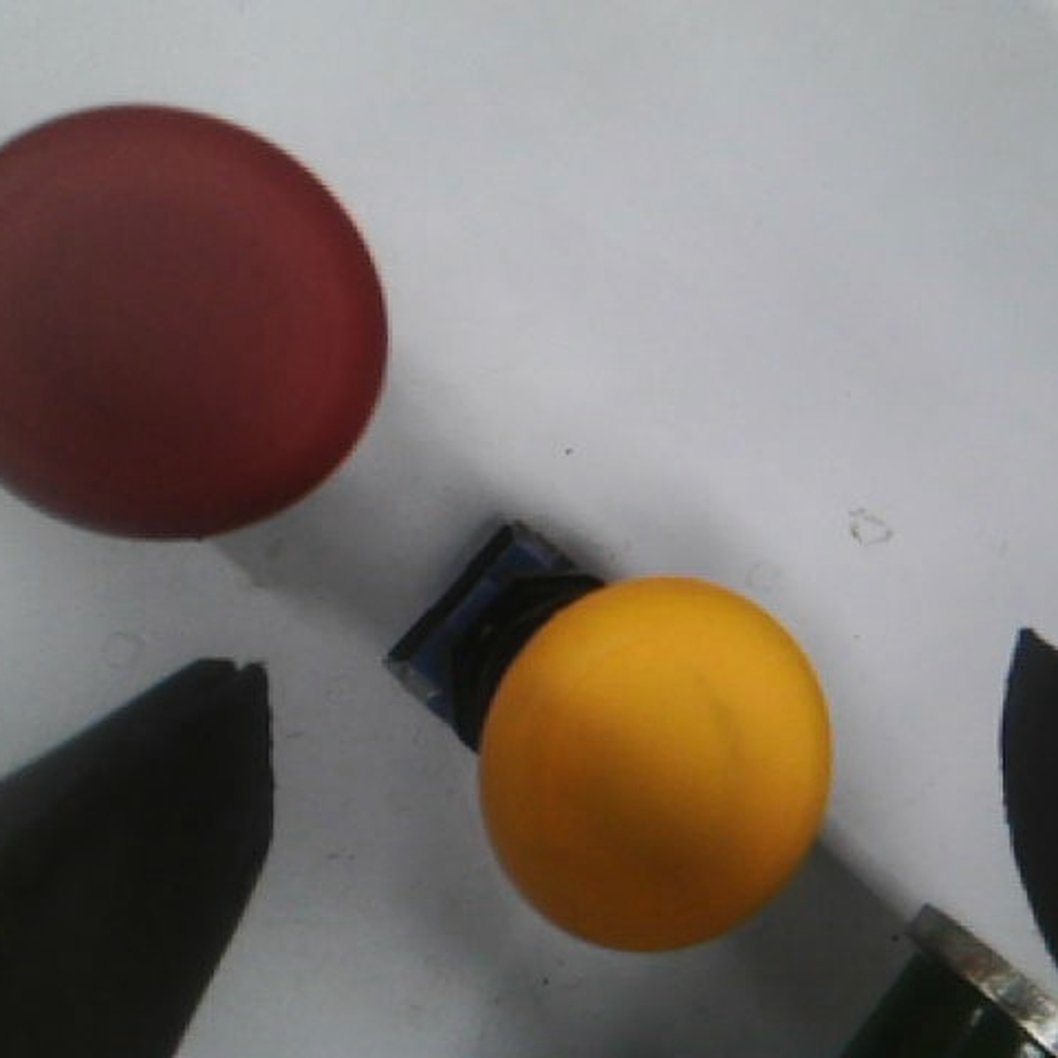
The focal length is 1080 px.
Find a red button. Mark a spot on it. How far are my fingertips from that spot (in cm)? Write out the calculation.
Where the fingertips would meet: pixel (637, 793), depth ≈ 11.6 cm
Red button: pixel (162, 303), depth ≈ 9.5 cm
Ahead = object depth − fingertip depth = 9.5 − 11.6 = -2.1 cm
Right of the fingertips ≈ -4.1 cm
Down from the fingertips ≈ -4.9 cm
Straight-line distance = √(ahead² + right² + down²) = √((-2.1)² + (-4.1)² + (-4.9)²) = 6.7 cm
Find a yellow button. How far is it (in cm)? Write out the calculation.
Pixel: (655, 737)
Opposite edges: (655, 578), (655, 948)
Size in the image = 948 − 578 = 370 px
Actual size ≈ 3.7 cm
Depth = focal length × actual size ÷ size in the image = 1080 × 3.7 ÷ 370 = 10.8 cm
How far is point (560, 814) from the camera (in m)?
0.107
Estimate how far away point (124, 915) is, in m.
0.085
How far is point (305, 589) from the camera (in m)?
0.172
